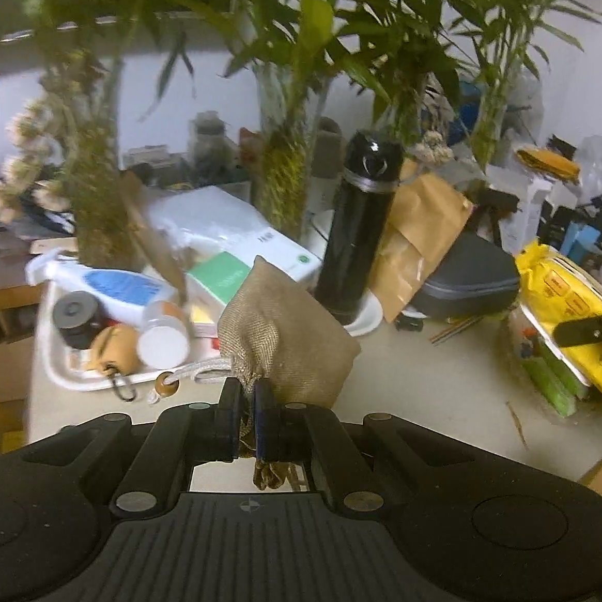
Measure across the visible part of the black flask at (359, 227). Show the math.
Real size ≈ 5.9 cm
Edge pixels: (331, 220), (381, 233)
Size in pixels = √((381 − 331)² + (233 − 220)²) = 52 px
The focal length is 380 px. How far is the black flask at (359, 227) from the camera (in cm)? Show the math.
Distance = focal length × real size / size in pixels = 380 × 5.9 / 52 = 43.1 cm
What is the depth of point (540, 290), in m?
0.217
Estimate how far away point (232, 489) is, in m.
0.314
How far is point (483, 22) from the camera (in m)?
0.443
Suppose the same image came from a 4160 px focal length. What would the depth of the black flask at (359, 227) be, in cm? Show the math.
Distance = focal length × real size / size in pixels = 4160 × 5.9 / 52 = 472.0 cm
